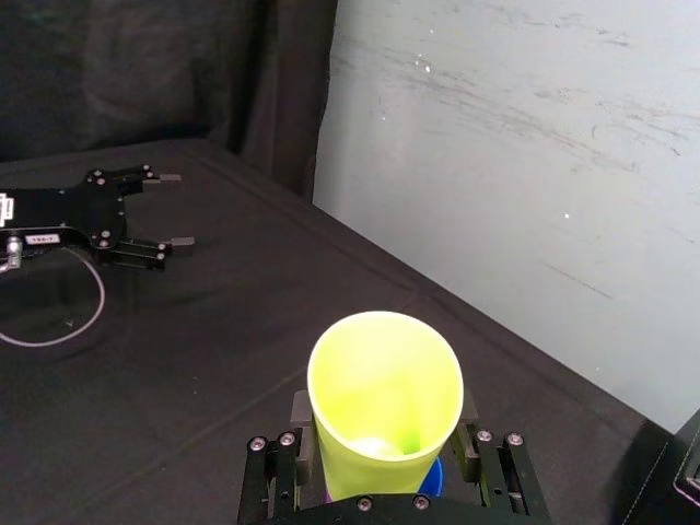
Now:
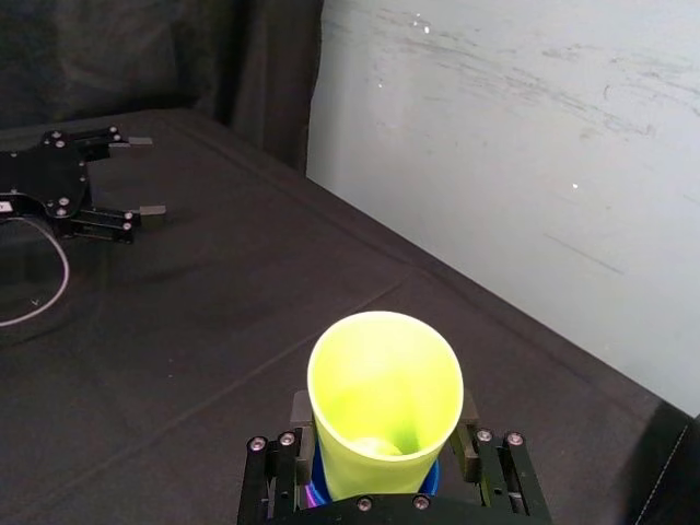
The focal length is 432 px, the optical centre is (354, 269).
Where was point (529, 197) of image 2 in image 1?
[525, 225]
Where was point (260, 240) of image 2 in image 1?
[274, 266]
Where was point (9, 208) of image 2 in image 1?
[57, 239]
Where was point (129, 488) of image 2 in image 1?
[162, 494]
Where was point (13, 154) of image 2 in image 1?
[61, 191]
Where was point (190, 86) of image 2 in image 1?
[205, 118]
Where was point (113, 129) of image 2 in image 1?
[146, 167]
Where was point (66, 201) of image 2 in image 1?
[107, 234]
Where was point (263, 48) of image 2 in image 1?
[274, 84]
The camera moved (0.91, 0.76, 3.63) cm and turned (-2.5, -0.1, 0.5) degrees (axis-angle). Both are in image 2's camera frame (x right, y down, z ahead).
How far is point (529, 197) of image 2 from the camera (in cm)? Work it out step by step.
Match in image 1: (525, 225)
Lens distortion: small
Corrected for the turn = (525, 225) rotated by (2.5, 0.1, -0.5) degrees = (526, 204)
Disparity in y = 204 - 197 = 7 px, too small to triangulate
Depth by eye ~ 66.5 cm
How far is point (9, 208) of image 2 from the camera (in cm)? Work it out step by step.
Match in image 1: (57, 239)
Lens distortion: small
Corrected for the turn = (57, 239) rotated by (2.5, 0.1, -0.5) degrees = (57, 223)
Disparity in x = 57 - 9 = 48 px
Pixels from centre = 57 - 354 = -297 px
Depth = (focal length * move right - pixels from centre * move ahead) / disparity = (432 * 0.91 - (-297) * 3.63) / 48 = (393.12 - (-1078.11)) / 48 = 1471.23 / 48 = 30.7 cm
